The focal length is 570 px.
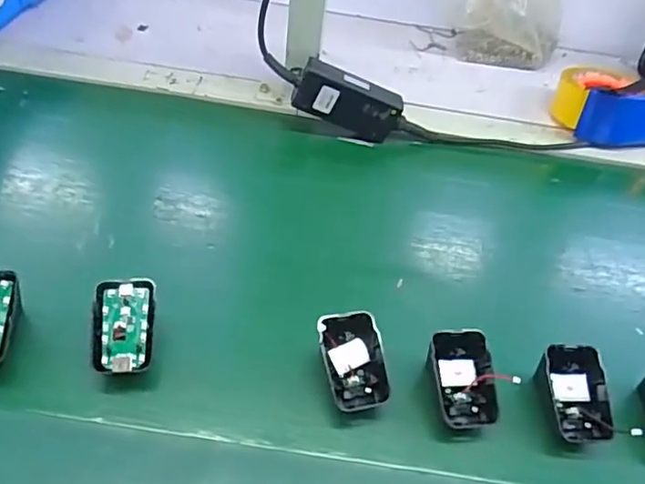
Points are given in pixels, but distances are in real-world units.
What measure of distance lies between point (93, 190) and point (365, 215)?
0.270m

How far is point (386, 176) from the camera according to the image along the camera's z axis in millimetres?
631

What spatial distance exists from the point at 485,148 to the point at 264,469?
0.446 m

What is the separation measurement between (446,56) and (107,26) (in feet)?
1.541

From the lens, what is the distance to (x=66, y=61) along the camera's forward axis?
68.2 centimetres

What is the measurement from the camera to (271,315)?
48.1 centimetres

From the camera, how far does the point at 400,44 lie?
840mm

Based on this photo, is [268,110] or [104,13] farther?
[104,13]

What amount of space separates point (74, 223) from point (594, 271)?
0.487 meters

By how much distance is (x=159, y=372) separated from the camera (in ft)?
1.383

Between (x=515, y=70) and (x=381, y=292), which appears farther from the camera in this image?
(x=515, y=70)

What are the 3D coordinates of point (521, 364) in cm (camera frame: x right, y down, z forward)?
(16.1, 9.9, 46.2)

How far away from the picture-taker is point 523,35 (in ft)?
2.549

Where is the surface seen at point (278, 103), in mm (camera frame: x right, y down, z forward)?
(-52, -164, 675)

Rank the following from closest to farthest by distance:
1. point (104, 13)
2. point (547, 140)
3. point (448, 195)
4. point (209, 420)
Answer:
point (209, 420) < point (448, 195) < point (547, 140) < point (104, 13)

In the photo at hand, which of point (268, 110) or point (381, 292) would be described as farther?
point (268, 110)

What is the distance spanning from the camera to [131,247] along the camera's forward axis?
0.500 metres

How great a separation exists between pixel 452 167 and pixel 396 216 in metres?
0.101

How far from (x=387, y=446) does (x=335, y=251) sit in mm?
204

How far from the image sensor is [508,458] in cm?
41.0

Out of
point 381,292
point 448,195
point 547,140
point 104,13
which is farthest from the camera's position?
point 104,13

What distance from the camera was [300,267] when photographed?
0.528m

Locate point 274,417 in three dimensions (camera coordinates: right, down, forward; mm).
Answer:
(-34, 126, 410)
